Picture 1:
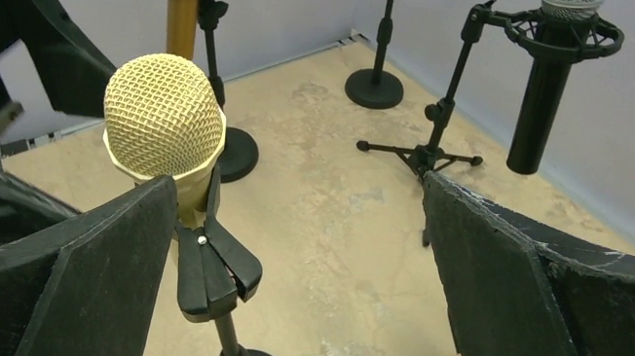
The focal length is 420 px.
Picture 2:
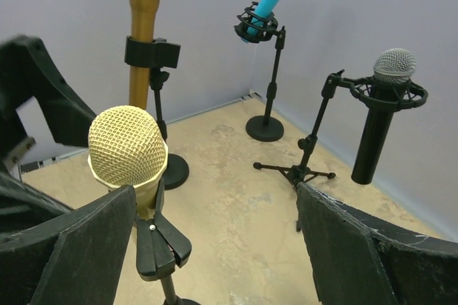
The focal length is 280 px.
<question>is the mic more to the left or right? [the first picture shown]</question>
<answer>left</answer>
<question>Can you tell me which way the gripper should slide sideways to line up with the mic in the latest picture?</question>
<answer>left</answer>
